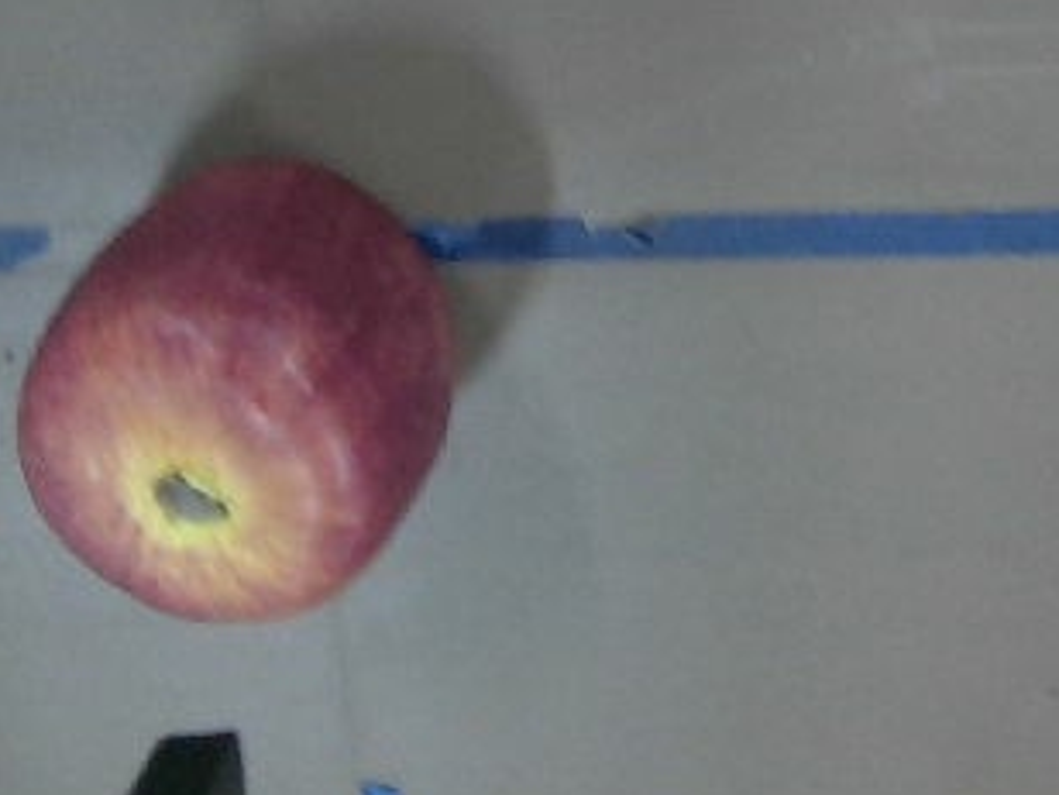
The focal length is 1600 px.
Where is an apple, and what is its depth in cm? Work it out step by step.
Position in the image: (235, 397)
Edge pixels: (117, 582), (374, 196)
Span in the image = sqrt((374 - 117)^2 + (582 - 196)^2) = 464 px
Actual span ≈ 8.3 cm
Depth = focal length * actual span / span in the image = 1600 * 8.3 / 464 = 28.6 cm
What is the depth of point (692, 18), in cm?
29.7
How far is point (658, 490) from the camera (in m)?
0.335
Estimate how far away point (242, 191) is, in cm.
29.3
